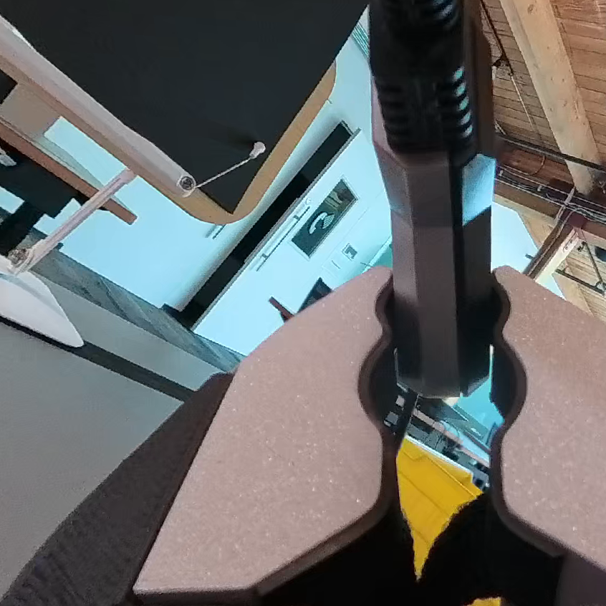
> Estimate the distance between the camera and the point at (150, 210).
199.7 in
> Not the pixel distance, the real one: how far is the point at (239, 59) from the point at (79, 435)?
13.9 in
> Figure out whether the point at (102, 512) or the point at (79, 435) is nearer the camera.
the point at (102, 512)
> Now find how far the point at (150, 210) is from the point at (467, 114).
203.0 in
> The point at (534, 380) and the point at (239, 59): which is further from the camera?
the point at (239, 59)
